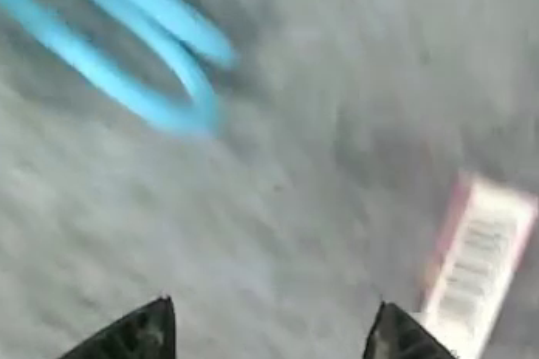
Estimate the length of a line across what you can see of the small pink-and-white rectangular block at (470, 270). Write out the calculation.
True size ~ 2.0 cm
Endpoints: (432, 255), (508, 286)
Apparent size = sqrt((508 - 432)**2 + (286 - 255)**2) = 82 px
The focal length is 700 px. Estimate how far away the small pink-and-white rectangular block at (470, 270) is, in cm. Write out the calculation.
Depth = focal length * true size / apparent size = 700 * 2.0 / 82 = 17.1 cm
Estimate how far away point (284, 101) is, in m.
0.166
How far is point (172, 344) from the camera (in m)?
0.126
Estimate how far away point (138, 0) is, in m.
0.157
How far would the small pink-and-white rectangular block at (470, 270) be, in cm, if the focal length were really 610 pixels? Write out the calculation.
Depth = focal length * true size / apparent size = 610 * 2.0 / 82 = 14.9 cm
